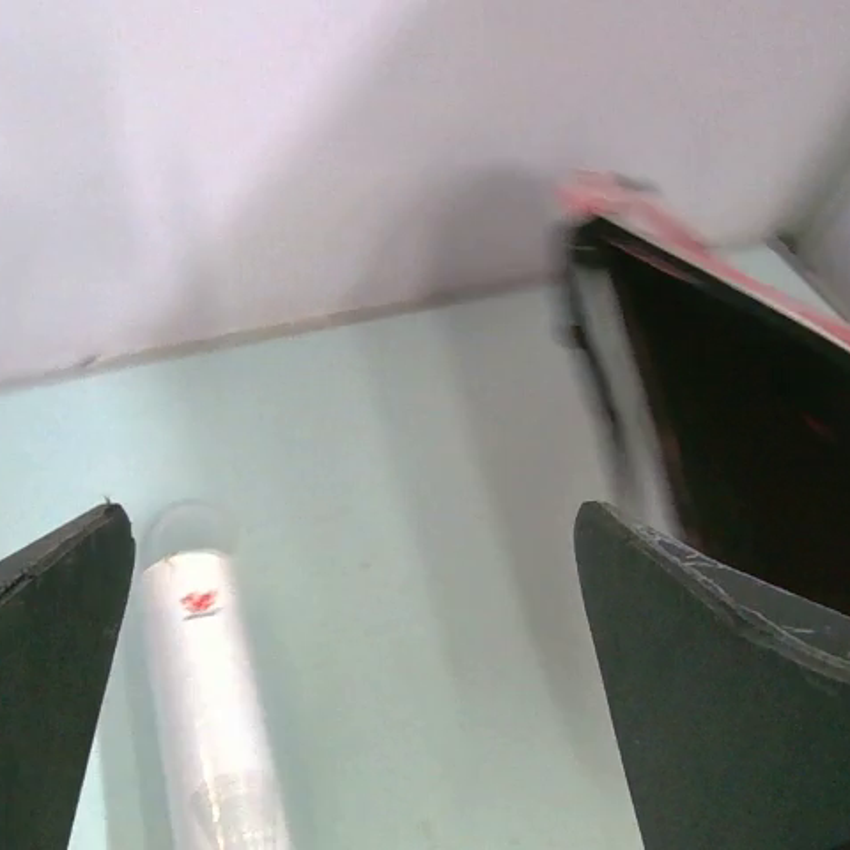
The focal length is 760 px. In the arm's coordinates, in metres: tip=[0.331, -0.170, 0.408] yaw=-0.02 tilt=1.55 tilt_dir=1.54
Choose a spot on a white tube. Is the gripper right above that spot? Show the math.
White tube: pixel (213, 730)
Where the gripper would land: below the picture
Gap right in the picture ≈ -0.062 m
Gap up in the picture ≈ 0.061 m
Picture right, in the arm's axes = (cos(yaw), sin(yaw)) = (cos(-0.02), sin(-0.02)) = (1.000, -0.020)
Picture up, in the arm's axes = (-sin(yaw), cos(yaw)) = (0.020, 1.000)
Move = gap right × picture right + gap up × picture up = -0.062 × (1.000, -0.020) + 0.061 × (0.020, 1.000) = (-0.061, 0.062) m
Goal = tip + move = (0.331, -0.170) + (-0.061, 0.062) = (0.270, -0.108) m
Distance to move = √((-0.061)² + 0.062²) = 0.087 m
Lined up (within 0.02 m)? 0.087 ≥ 0.02, so no
